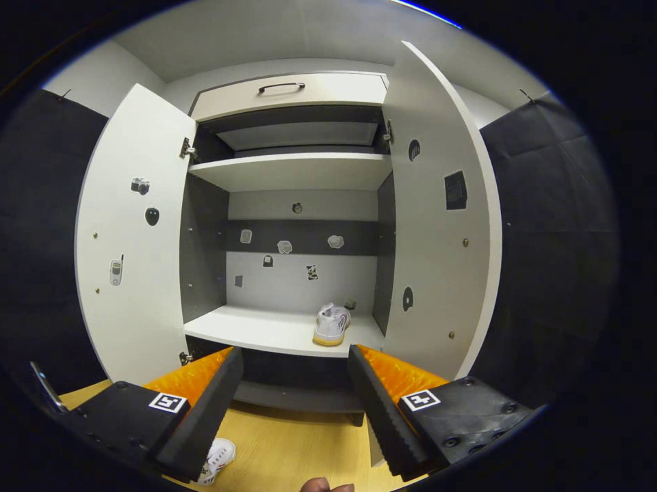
Which is closer: point (255,137), point (269,205)?
Answer:
Point (255,137)
Estimate the camera's range to point (170,352).
Answer:
34.7 cm
Between point (443,324) and point (324,184), what's closest to the camera?
Answer:
Point (443,324)
Compare point (248,145) with point (399,284): which one is closer to the camera?
Answer:
Point (399,284)
Point (248,145) and point (269,205): distance?
Answer:
25.5 cm
